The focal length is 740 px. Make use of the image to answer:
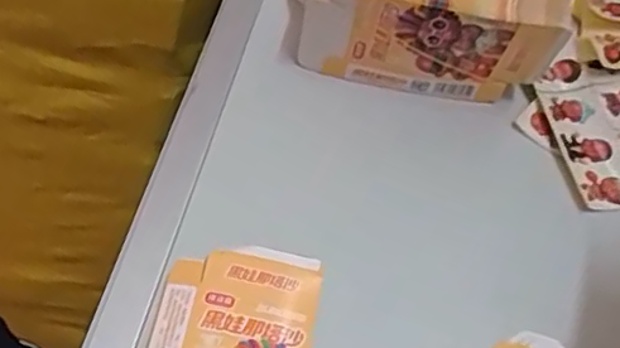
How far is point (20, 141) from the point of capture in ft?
2.56

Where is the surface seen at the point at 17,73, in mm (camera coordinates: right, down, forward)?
(-294, -101, 727)

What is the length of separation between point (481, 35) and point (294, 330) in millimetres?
201

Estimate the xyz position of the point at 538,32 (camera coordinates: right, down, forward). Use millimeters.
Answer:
(125, -77, 441)

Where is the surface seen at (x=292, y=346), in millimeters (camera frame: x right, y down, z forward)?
(-10, 91, 382)

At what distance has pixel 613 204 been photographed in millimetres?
468

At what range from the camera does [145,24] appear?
66.6cm

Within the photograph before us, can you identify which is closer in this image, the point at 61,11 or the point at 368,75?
the point at 368,75

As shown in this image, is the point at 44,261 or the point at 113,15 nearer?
the point at 113,15

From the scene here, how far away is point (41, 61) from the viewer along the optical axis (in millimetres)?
712

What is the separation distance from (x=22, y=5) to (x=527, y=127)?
17.99 inches

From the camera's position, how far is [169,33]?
0.67 m

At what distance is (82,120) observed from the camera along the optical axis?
75.0 cm

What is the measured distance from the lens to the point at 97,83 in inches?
28.20

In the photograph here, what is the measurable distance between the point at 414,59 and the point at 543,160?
0.338ft

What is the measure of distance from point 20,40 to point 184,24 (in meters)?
0.17

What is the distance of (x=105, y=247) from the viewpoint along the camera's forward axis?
2.805 feet

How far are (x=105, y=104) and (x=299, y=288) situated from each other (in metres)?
0.41

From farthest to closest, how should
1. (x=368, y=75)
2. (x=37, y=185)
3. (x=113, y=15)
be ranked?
(x=37, y=185) → (x=113, y=15) → (x=368, y=75)

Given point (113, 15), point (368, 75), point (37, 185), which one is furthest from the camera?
point (37, 185)

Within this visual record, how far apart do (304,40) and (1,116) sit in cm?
42.2

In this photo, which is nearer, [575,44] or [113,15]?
[575,44]

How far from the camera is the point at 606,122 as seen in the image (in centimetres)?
50.1
